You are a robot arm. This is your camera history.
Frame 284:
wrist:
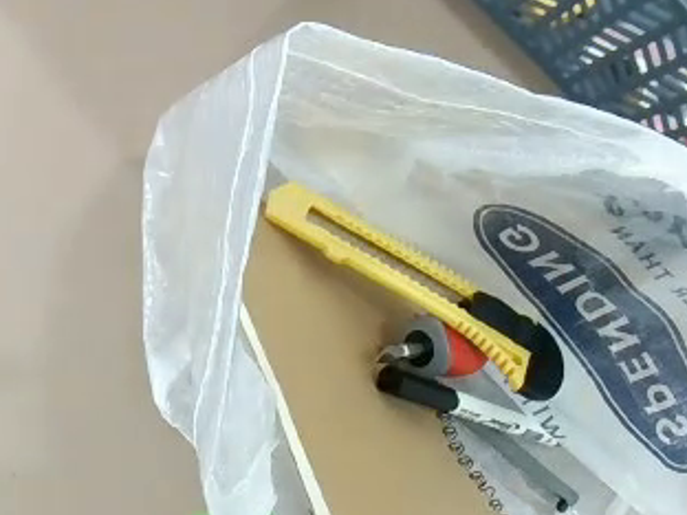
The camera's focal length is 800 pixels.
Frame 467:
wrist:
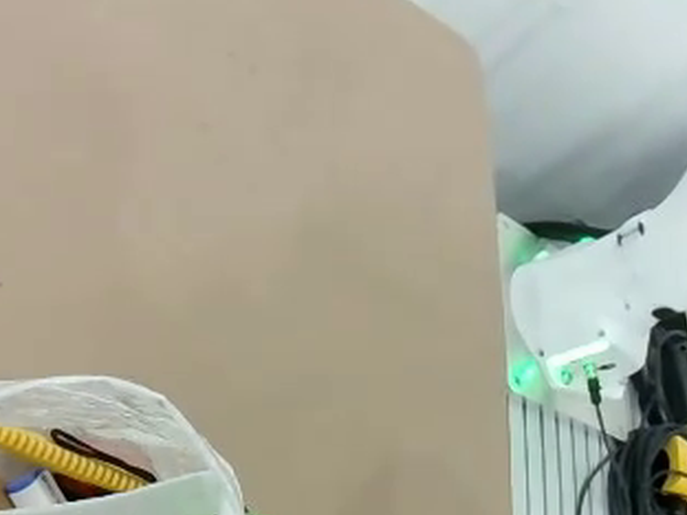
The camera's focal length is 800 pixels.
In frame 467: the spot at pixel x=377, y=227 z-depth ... 0.59 metres
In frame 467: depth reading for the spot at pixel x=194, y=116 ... 0.51 metres
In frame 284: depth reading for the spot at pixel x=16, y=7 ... 0.35 metres
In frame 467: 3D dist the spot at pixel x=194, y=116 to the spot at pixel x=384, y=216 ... 0.17 metres
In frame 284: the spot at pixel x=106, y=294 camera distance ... 0.35 metres
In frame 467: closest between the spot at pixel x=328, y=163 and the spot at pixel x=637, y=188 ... the spot at pixel x=328, y=163
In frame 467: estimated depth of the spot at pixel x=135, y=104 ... 0.49 metres
